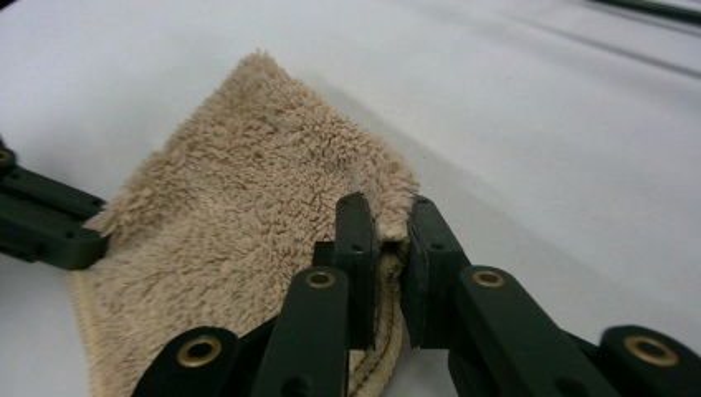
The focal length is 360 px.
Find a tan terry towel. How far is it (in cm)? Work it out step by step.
Location: (217, 217)
Edges: (75, 296), (359, 127)
Apparent size = √((359 − 75)² + (296 − 127)²) = 330 px
Actual size ≈ 11.8 cm
Depth = focal length × actual size ÷ apparent size = 360 × 11.8 ÷ 330 = 12.9 cm
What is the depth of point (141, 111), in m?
0.22
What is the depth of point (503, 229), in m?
0.12
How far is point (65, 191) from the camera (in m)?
0.15
